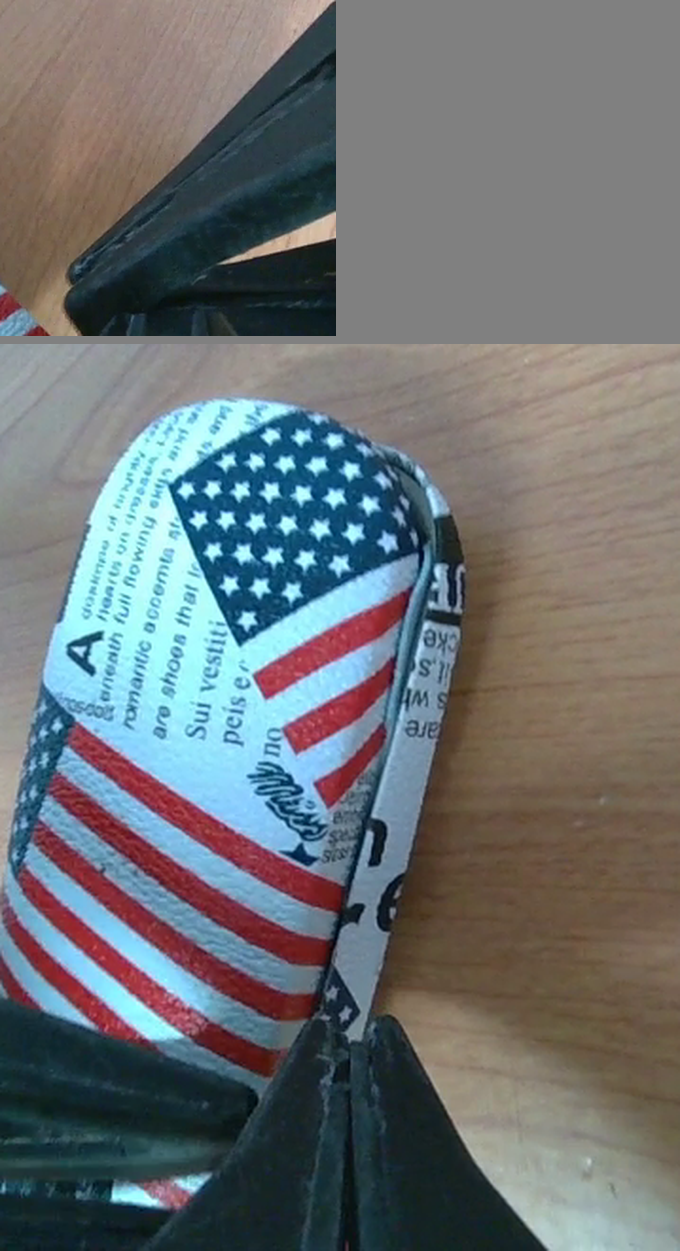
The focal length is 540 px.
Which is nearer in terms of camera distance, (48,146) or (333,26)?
(333,26)

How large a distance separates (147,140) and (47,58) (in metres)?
0.035

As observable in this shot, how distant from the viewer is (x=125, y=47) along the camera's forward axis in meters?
0.153

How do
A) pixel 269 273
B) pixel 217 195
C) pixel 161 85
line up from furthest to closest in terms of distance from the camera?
pixel 161 85, pixel 269 273, pixel 217 195

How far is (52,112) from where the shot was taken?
13.7 cm

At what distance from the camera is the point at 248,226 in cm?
8.0

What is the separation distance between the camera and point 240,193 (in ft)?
0.256

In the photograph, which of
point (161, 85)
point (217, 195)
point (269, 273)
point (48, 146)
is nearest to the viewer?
point (217, 195)

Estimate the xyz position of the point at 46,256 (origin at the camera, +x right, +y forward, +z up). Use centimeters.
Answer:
(-2.9, 12.7, -2.1)

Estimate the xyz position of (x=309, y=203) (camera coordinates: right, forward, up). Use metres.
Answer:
(0.019, 0.074, -0.005)

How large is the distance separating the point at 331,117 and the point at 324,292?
0.044m

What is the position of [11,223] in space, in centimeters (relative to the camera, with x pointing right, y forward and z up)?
(-3.6, 12.5, -1.3)

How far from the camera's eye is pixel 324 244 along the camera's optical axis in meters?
0.118

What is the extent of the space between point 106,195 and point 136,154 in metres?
0.015

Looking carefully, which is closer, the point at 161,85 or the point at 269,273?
the point at 269,273

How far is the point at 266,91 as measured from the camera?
95mm

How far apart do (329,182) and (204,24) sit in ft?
0.363

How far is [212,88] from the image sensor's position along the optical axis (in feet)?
0.541

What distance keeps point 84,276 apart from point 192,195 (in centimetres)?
2.8

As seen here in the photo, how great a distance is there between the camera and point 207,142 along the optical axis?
0.098 m

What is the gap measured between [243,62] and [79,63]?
57mm

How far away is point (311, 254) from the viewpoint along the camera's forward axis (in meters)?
0.115

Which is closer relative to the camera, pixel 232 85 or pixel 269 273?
pixel 269 273
